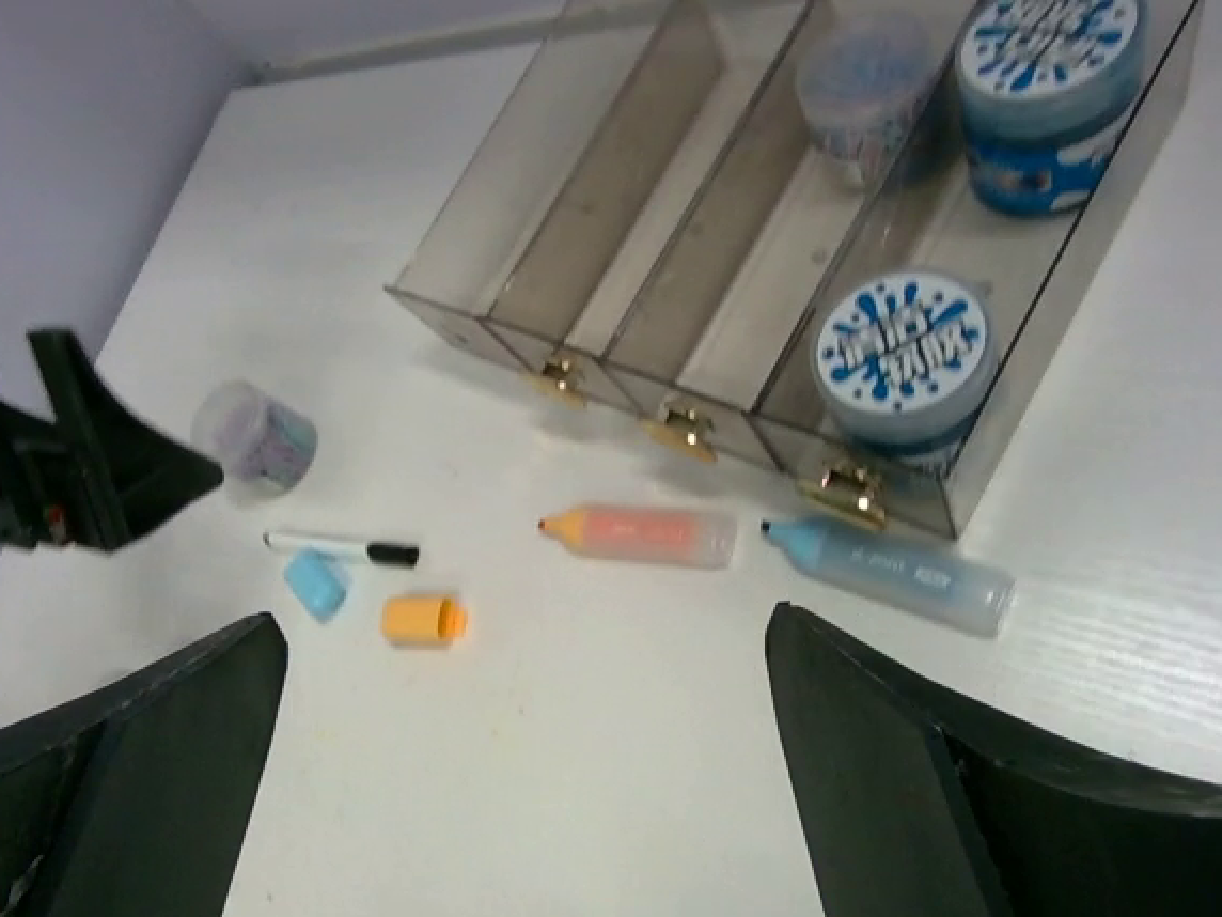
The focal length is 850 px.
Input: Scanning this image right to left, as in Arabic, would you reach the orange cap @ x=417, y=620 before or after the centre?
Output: After.
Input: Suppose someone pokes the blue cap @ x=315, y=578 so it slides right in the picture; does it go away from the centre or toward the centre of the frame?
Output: Toward the centre.
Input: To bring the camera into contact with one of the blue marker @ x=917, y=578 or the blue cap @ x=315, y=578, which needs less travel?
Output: The blue marker.
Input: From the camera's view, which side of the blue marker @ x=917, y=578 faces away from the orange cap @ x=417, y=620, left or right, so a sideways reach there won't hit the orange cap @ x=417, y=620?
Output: Right.
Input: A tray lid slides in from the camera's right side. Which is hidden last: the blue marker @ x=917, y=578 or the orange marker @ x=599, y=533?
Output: The orange marker.
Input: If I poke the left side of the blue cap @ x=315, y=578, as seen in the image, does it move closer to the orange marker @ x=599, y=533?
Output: Yes.
